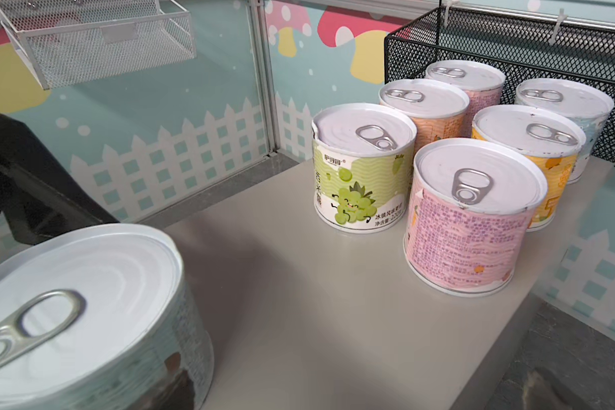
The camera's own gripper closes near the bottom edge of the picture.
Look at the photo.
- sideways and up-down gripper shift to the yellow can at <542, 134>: right: 5.2 inches, up: 0.7 inches
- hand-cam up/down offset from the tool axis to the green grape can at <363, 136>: up: 0.8 inches
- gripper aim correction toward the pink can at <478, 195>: right: 2.6 inches, up: 0.3 inches
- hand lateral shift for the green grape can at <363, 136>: right: 0.3 inches
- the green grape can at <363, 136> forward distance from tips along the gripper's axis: 6.4 inches
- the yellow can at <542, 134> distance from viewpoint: 9.4 inches
